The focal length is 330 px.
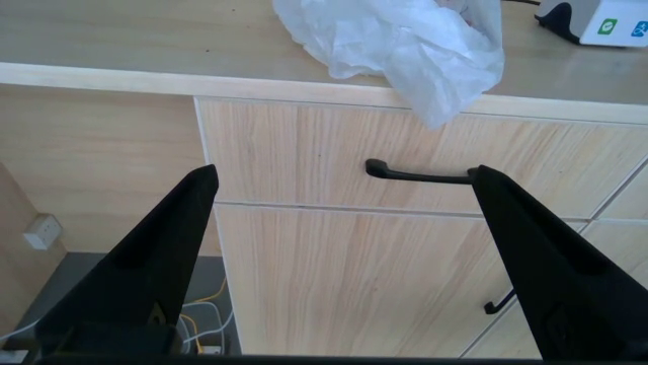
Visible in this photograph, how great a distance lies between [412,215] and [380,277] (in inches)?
5.35

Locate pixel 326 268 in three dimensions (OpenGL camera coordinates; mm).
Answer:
(6, -118, -479)

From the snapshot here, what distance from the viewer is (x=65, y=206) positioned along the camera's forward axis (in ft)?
3.459

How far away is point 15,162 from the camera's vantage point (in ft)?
3.061

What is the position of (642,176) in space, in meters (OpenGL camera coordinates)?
(0.361, 0.011, -0.369)

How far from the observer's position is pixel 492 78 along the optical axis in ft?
0.836

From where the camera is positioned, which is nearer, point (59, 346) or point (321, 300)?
point (59, 346)

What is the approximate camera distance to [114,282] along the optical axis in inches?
2.93

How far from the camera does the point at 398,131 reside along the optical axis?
1.079 ft

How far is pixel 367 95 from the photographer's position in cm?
29.9

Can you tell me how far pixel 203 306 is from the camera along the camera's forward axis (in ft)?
3.626

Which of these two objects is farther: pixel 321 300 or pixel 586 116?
pixel 321 300

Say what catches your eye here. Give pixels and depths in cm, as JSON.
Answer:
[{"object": "drawer handle", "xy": [417, 175], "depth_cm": 34.4}]

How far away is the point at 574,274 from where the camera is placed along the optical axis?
7.9 cm

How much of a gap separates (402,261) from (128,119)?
2.548ft

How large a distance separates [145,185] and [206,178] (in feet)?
3.342

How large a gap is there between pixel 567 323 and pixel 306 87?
25.7cm

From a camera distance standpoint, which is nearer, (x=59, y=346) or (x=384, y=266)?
(x=59, y=346)
